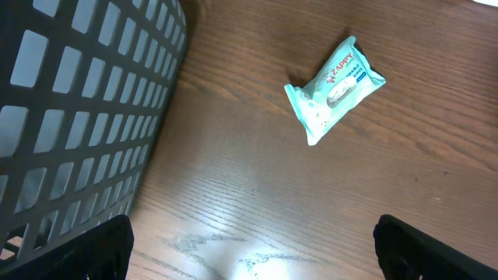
the grey basket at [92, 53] left/right of gripper - Left
the packet horizontal offset from tool tip - 4.4 inches right
